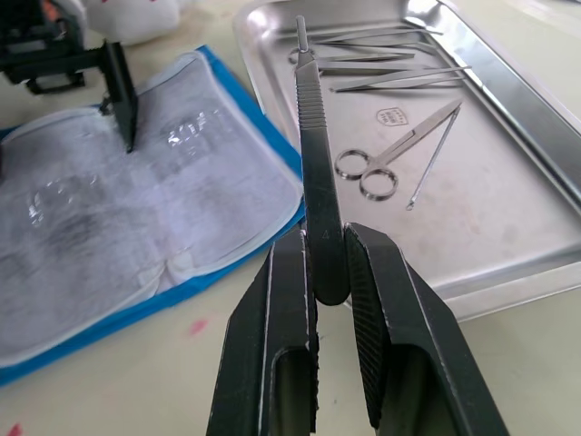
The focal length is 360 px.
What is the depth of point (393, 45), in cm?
31.8
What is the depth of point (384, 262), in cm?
7.3
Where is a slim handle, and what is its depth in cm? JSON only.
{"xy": [315, 173], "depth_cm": 10.9}
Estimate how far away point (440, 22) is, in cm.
31.6
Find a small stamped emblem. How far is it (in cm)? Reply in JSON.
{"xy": [392, 117], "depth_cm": 26.7}
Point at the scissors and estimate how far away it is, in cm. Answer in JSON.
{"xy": [399, 150], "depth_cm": 24.8}
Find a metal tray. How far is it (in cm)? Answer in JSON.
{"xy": [472, 194], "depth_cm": 23.0}
